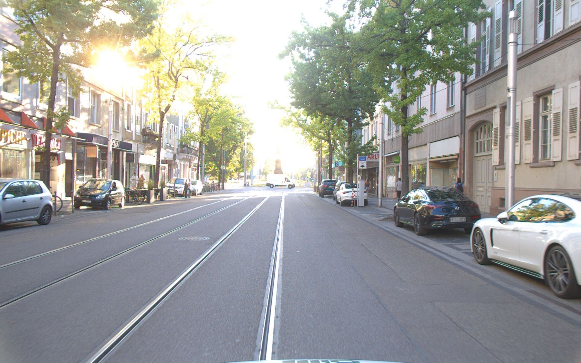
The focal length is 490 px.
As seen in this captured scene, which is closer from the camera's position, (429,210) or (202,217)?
(429,210)

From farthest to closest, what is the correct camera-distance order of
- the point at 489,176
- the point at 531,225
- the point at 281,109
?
the point at 281,109, the point at 489,176, the point at 531,225

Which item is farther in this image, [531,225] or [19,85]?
[19,85]

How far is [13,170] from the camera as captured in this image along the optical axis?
2970 cm

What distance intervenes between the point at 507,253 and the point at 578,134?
28.6 feet

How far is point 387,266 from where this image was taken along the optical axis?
9.11 meters

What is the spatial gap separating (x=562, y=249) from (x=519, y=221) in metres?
1.58

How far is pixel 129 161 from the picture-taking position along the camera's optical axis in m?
40.7

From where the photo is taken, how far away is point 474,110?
948 inches

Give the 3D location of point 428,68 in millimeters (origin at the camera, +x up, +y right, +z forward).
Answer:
(4733, 6012, 22017)

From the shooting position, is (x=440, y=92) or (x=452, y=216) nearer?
(x=452, y=216)

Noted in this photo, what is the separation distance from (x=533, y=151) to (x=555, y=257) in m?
12.4

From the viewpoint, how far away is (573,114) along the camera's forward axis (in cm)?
1569

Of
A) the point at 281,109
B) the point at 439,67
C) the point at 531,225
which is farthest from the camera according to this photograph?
the point at 281,109

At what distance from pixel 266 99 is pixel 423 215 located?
40711 mm

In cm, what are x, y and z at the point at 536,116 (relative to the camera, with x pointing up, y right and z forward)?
(219, 900, 1821)

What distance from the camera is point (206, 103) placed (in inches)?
2007

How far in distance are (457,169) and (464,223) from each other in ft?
58.9

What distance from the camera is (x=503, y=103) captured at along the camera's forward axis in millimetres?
20884

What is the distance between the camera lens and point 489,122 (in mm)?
23068

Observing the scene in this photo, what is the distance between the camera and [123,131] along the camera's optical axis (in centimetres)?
4139

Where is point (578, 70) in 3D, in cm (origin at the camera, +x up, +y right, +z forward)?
(330, 902, 1558)

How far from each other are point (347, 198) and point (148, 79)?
19376 millimetres
